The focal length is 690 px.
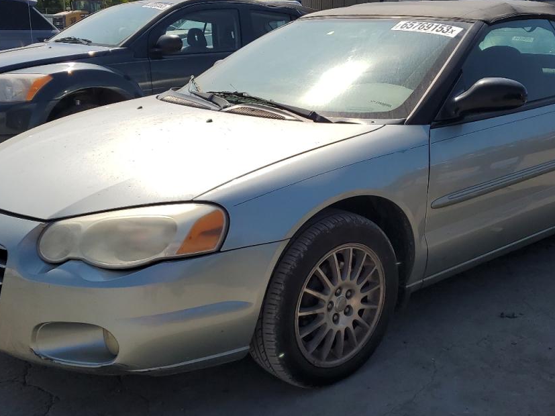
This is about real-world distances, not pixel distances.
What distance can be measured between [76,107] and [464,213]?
370 centimetres

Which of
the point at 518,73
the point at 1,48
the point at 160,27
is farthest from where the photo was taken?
the point at 1,48

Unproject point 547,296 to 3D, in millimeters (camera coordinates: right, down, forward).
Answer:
(1515, 494, 3792)

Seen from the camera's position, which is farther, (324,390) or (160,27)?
(160,27)

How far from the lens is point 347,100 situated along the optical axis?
324 cm

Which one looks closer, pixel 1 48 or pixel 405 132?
pixel 405 132

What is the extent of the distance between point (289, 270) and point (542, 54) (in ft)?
7.50

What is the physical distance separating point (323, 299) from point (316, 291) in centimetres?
4

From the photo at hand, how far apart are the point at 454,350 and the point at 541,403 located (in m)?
0.53

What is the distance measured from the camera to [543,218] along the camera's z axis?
377 centimetres

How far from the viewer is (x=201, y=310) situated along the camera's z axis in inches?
95.0

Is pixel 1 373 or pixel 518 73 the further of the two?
pixel 518 73

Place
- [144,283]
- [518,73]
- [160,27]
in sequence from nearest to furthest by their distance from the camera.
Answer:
[144,283]
[518,73]
[160,27]

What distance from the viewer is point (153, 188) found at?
8.32ft

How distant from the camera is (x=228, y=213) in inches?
96.1

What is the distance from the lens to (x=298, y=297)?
8.59ft

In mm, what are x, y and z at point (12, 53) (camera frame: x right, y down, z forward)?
(-2390, -1397, 6394)

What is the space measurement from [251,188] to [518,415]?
1375mm

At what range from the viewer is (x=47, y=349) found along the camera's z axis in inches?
96.7

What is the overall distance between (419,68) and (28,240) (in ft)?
6.28

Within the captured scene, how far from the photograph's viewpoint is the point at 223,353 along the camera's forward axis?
8.30ft

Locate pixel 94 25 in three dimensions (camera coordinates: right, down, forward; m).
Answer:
(-1.79, -1.79, 6.91)

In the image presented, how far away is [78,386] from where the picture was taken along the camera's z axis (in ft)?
9.60
